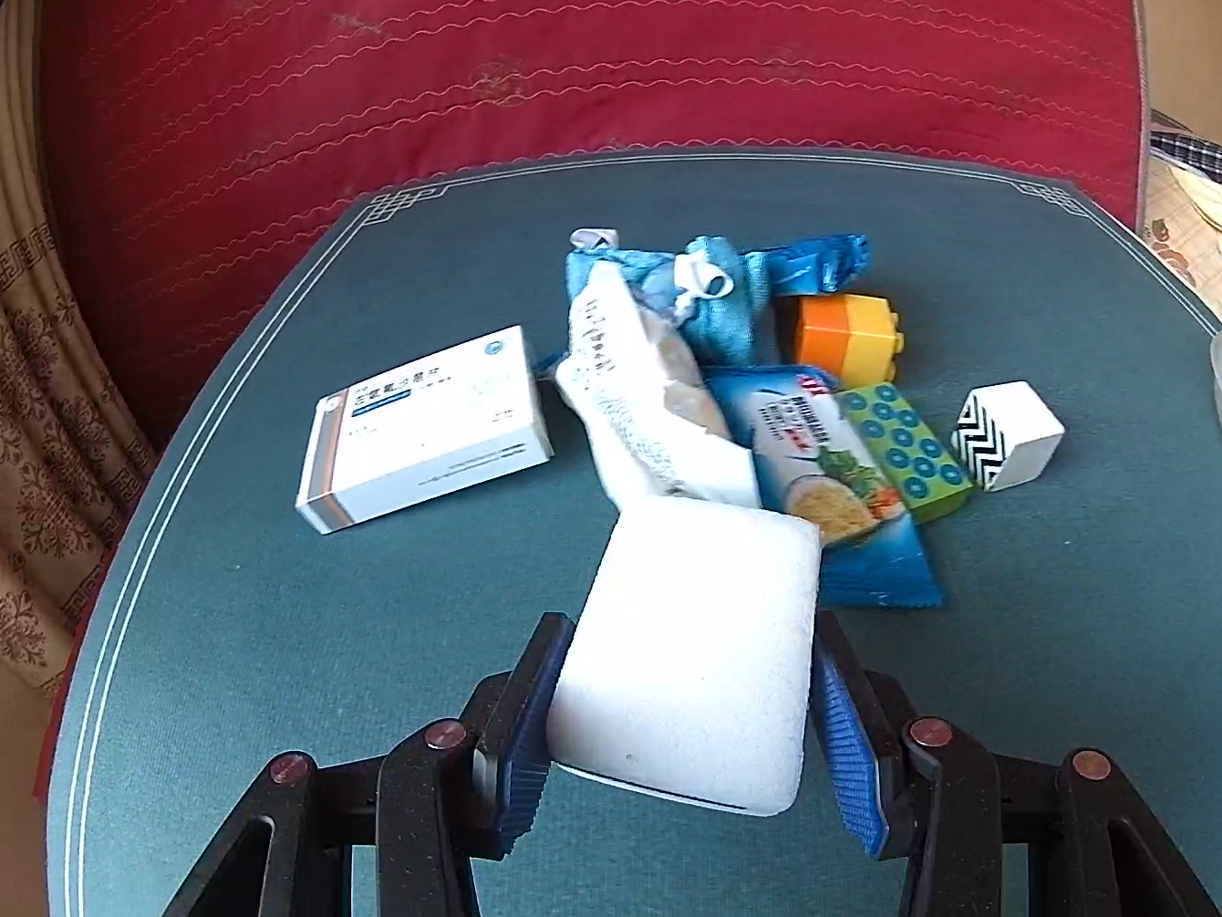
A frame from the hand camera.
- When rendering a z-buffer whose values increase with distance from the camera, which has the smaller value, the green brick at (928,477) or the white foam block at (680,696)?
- The white foam block
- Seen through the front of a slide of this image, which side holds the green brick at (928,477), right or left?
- Right
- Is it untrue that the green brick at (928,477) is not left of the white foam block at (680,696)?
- No
